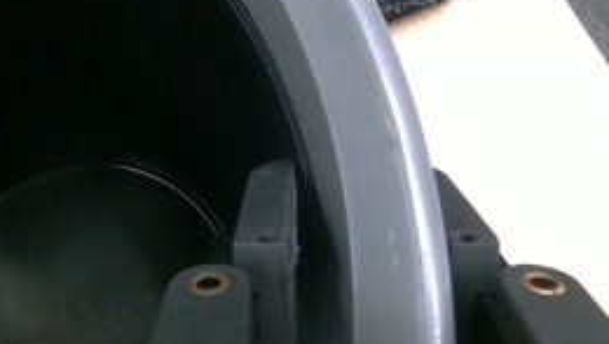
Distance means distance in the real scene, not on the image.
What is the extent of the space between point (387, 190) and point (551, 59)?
0.404 metres

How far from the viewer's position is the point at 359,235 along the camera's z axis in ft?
0.247

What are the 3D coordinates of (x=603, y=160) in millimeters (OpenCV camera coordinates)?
(234, -9, 399)

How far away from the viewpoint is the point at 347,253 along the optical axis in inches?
2.99

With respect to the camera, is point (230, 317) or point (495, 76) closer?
point (230, 317)

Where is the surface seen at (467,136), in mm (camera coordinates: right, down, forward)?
(124, -27, 390)

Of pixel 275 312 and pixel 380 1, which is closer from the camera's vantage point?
pixel 275 312

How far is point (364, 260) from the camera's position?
75 mm

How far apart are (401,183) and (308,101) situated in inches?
0.78

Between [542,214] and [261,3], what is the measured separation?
1.161 feet

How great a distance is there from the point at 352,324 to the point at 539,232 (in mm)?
346

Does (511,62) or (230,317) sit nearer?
(230,317)

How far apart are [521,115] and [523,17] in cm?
9.0

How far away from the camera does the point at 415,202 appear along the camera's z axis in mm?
74

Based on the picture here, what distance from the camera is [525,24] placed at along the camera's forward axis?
16.72 inches

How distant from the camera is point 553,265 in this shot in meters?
0.372

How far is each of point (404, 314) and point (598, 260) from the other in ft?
1.213

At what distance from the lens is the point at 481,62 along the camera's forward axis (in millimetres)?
410

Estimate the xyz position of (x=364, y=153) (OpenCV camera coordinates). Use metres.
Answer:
(0.009, -0.003, 0.077)

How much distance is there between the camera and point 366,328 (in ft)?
0.239

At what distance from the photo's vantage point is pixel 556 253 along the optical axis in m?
0.374
